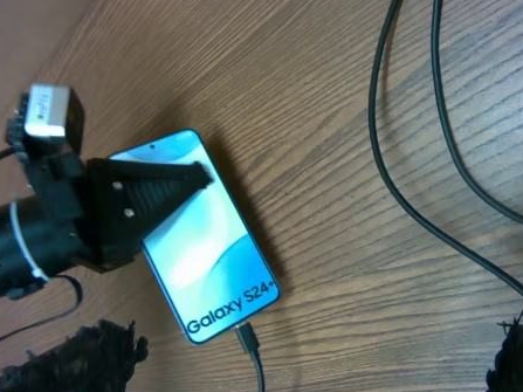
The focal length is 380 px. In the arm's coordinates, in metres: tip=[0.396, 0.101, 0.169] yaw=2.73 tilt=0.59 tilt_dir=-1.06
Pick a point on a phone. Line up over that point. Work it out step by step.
Phone: at (210, 266)
Spot straight below the gripper: (446, 239)
Offset right in the picture ≈ -0.165 m
Offset up in the picture ≈ -0.029 m
Picture right, in the arm's axes = (cos(yaw), sin(yaw)) = (cos(2.73), sin(2.73)) = (-0.916, 0.400)
Picture up, in the arm's axes = (-sin(yaw), cos(yaw)) = (-0.400, -0.916)
Move = offset right · picture right + offset up · picture up = -0.165 · (-0.916, 0.400) + (-0.029) · (-0.400, -0.916) = (0.163, -0.039) m
New position = tip + move = (0.396, 0.101) + (0.163, -0.039) = (0.559, 0.062) m
Length of the move = √(0.163² + (-0.039)²) = 0.168 m
Lined up before the move (within 0.02 m)? 0.168 ≥ 0.02, so no
